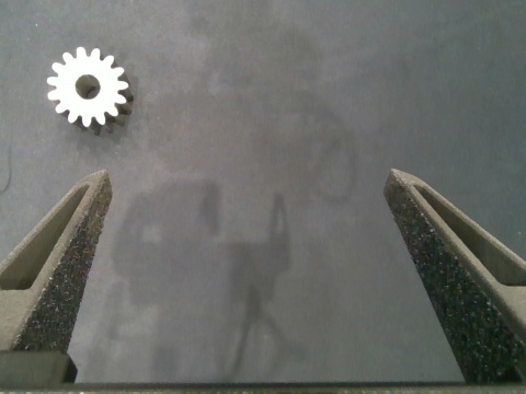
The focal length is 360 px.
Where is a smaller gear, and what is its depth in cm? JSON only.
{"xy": [92, 93], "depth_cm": 24.3}
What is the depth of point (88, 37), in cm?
25.3
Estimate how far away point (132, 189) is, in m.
0.260
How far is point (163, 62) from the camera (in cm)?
25.9
